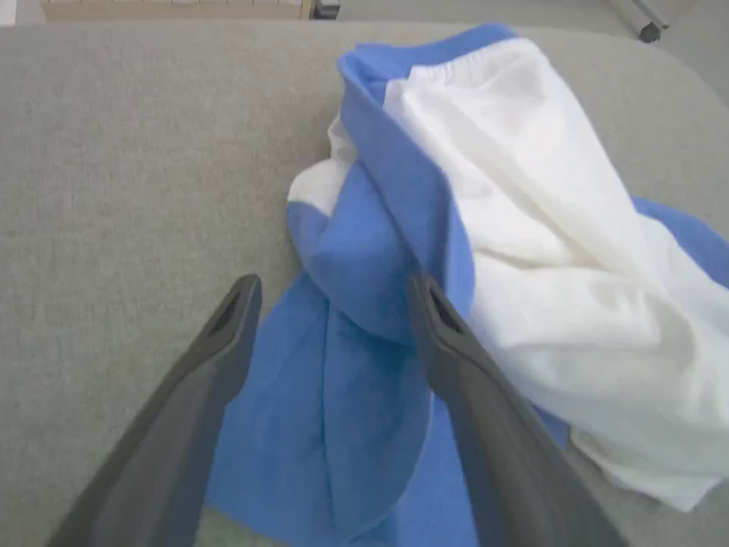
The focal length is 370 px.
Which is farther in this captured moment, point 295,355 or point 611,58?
point 611,58

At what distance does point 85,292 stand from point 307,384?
94 millimetres

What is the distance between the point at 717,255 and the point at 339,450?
25.2 centimetres

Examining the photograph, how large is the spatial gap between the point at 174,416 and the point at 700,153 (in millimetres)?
458

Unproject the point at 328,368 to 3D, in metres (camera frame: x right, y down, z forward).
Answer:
(-0.014, 0.037, 0.146)

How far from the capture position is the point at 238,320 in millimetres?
88

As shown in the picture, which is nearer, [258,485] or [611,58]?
[258,485]

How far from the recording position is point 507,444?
65 millimetres

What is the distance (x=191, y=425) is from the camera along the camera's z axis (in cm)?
6.3

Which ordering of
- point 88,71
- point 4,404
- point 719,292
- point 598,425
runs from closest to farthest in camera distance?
point 4,404
point 598,425
point 88,71
point 719,292

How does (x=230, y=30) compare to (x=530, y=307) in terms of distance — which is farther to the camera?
(x=230, y=30)

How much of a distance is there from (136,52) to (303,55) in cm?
9.9

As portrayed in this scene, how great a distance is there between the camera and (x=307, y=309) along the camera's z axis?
0.508ft

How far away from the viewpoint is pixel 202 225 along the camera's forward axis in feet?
0.52

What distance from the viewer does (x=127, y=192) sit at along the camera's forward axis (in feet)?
0.50

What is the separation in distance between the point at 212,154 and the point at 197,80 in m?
0.06

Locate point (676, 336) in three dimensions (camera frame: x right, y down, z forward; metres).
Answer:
(0.110, 0.022, 0.140)

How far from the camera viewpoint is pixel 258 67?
21.1cm

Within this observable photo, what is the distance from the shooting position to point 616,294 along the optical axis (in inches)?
5.76

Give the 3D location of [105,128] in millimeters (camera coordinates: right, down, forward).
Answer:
(-124, -70, 161)

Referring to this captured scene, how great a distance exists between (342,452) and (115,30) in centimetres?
25.0

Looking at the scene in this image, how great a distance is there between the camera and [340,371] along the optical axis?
145 mm

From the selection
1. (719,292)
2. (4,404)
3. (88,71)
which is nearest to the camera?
(4,404)
